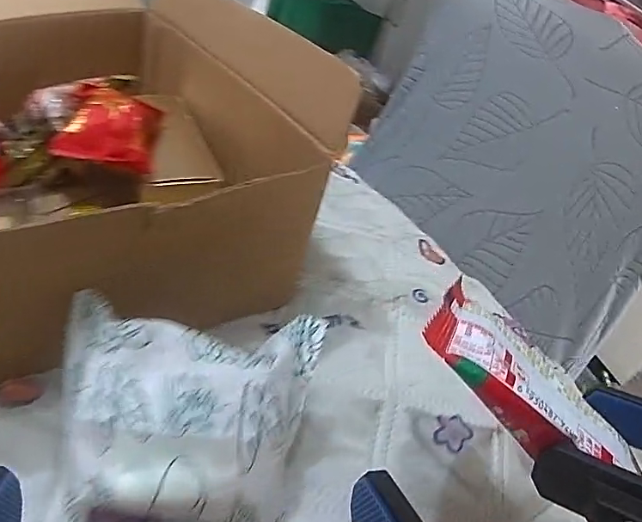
### The spot at (273, 138) from the spot at (21, 429), distance (centimetres)?
17.8 centimetres

### Taking depth into account, what's the distance between the spot at (492, 85) and the white patterned pouch located at (183, 421) (centimetres)?
58.9 centimetres

